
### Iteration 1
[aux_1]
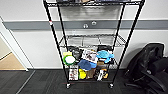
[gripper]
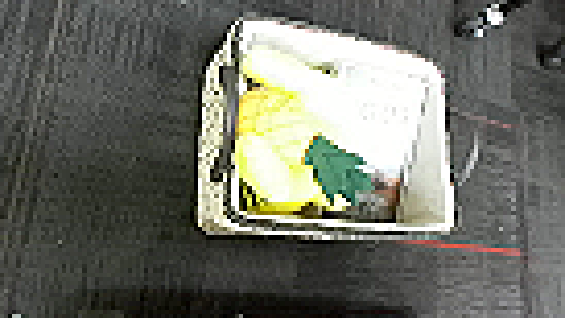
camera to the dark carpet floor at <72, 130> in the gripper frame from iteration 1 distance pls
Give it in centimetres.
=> 54.3cm

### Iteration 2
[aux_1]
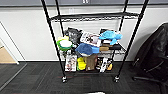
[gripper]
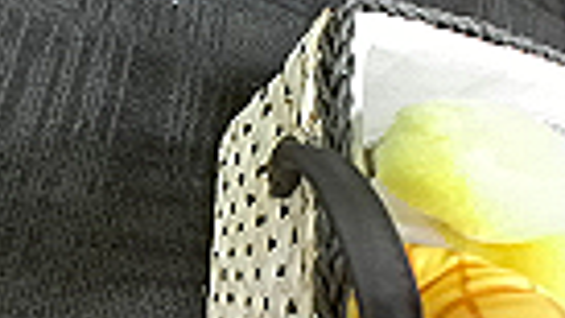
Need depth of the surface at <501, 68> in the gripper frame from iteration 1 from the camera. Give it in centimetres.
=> 101.5cm
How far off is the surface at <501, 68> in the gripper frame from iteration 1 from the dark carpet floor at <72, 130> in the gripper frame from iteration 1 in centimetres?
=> 104.2cm
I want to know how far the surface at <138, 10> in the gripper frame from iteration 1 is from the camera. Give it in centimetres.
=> 62.0cm
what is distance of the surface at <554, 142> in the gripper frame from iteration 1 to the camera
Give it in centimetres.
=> 105.2cm
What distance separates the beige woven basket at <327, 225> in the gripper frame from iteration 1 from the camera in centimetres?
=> 49.3cm
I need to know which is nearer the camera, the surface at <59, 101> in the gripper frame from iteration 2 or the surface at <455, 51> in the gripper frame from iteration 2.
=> the surface at <455, 51> in the gripper frame from iteration 2
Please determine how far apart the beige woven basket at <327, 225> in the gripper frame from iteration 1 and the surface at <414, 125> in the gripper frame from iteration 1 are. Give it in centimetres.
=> 28.4cm
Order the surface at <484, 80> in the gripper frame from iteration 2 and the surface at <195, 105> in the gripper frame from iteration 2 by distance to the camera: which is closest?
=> the surface at <484, 80> in the gripper frame from iteration 2
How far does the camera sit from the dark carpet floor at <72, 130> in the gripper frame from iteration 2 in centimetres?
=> 26.5cm
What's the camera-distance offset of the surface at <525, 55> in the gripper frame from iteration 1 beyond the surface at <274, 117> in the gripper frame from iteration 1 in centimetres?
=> 67.3cm
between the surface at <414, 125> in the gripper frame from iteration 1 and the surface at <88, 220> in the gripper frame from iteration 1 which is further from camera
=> the surface at <414, 125> in the gripper frame from iteration 1
